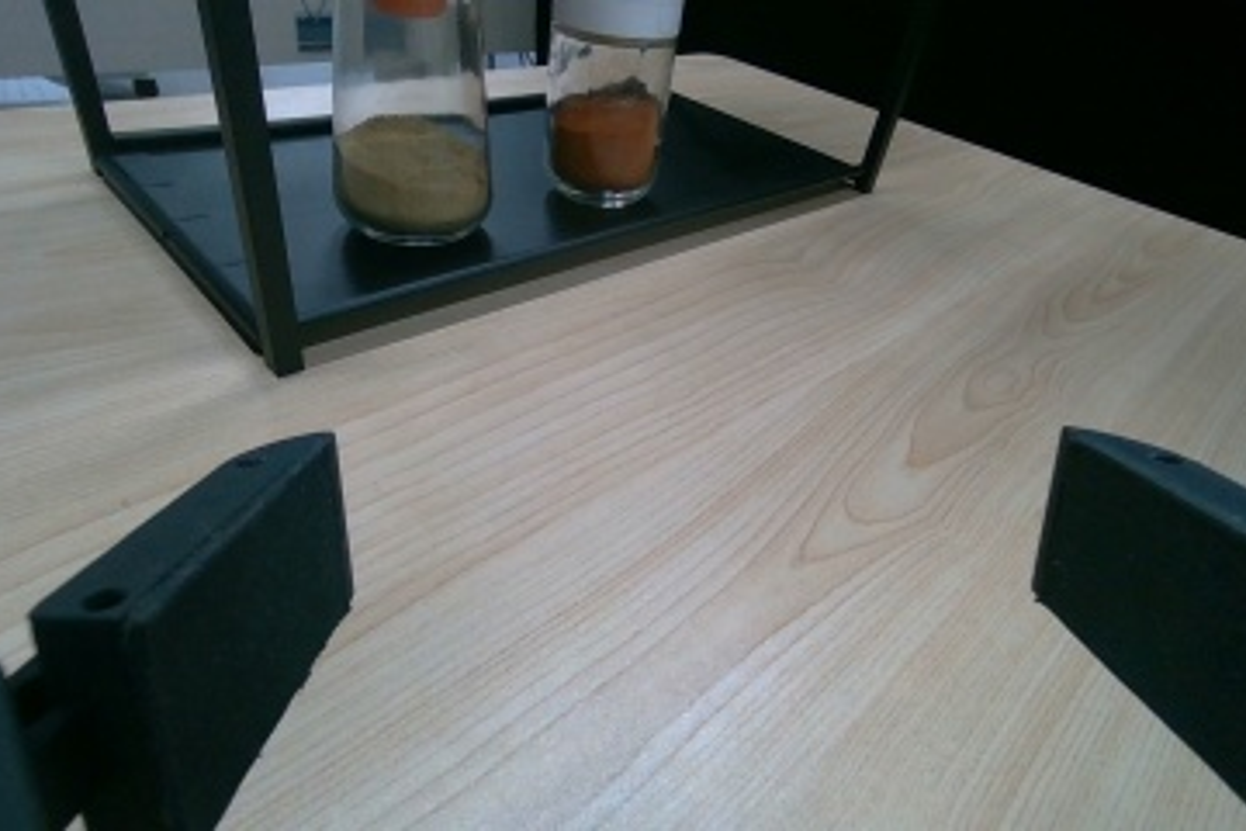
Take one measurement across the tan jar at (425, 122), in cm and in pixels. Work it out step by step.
Real size ≈ 6.8 cm
Edge pixels: (333, 122), (486, 122)
Size in the image = 486 - 333 = 153 px
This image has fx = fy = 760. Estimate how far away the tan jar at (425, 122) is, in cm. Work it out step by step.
Depth = focal length * real size / size in the image = 760 * 6.8 / 153 = 33.8 cm
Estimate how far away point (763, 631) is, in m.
0.230
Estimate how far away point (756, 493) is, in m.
0.280
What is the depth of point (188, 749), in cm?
6.4
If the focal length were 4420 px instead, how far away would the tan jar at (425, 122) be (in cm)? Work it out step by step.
Depth = focal length * real size / size in the image = 4420 * 6.8 / 153 = 196.4 cm
